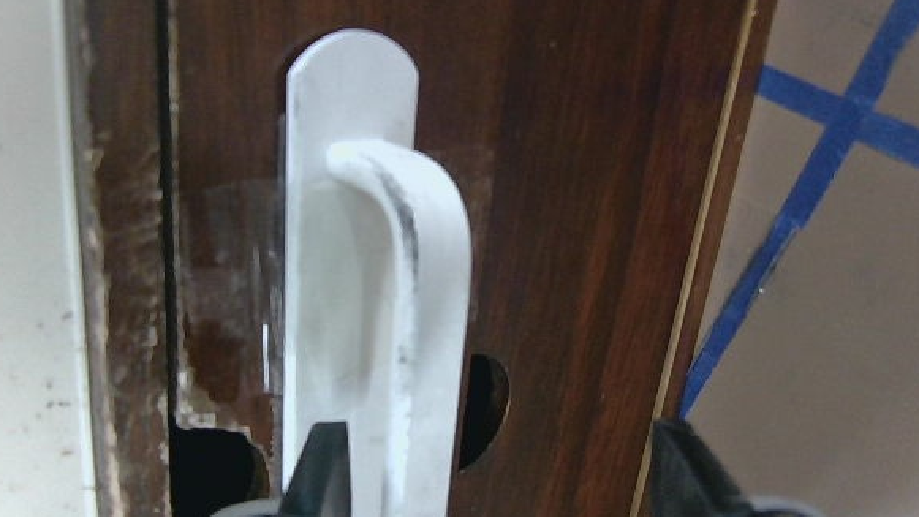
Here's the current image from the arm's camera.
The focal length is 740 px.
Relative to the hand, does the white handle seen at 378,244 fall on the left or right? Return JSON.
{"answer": "left"}
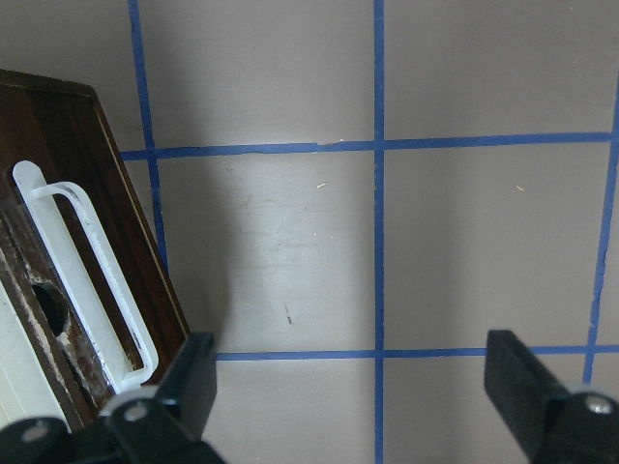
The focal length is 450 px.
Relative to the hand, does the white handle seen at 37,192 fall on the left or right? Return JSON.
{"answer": "left"}
